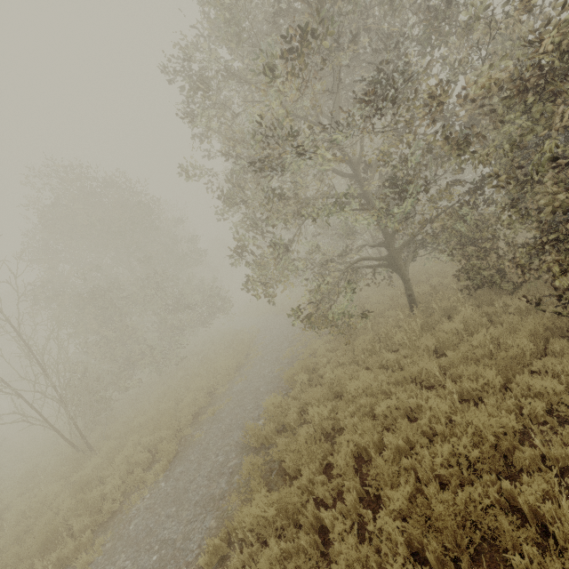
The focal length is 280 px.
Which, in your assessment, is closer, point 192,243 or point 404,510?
point 404,510

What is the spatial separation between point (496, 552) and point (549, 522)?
0.68 meters

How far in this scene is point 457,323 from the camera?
7.31 metres

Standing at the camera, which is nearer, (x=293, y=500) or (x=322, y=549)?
(x=322, y=549)

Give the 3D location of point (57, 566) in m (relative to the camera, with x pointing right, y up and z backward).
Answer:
(-4.84, -6.02, -6.07)

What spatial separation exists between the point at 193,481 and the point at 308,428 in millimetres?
3143

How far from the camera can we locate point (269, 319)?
22266 millimetres

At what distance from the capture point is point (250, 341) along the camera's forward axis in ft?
57.0

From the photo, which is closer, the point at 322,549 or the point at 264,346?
the point at 322,549

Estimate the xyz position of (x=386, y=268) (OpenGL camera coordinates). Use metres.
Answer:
(3.92, 0.60, -10.97)

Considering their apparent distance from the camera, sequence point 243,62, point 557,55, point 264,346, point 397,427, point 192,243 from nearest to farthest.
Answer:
point 557,55, point 397,427, point 243,62, point 264,346, point 192,243

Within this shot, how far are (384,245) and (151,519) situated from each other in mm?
9895

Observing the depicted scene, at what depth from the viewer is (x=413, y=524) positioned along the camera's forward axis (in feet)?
11.9

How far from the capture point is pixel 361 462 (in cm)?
524

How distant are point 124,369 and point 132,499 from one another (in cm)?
928

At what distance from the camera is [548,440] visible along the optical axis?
4.12 metres

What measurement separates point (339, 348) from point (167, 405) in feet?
24.2

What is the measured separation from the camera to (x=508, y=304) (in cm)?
810

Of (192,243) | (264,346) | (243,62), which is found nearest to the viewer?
(243,62)

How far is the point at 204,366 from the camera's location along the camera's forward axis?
584 inches

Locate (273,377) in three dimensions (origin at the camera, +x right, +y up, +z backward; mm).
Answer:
(-427, -3567, -10922)

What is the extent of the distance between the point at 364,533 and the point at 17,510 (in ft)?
34.3

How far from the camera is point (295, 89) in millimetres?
4836
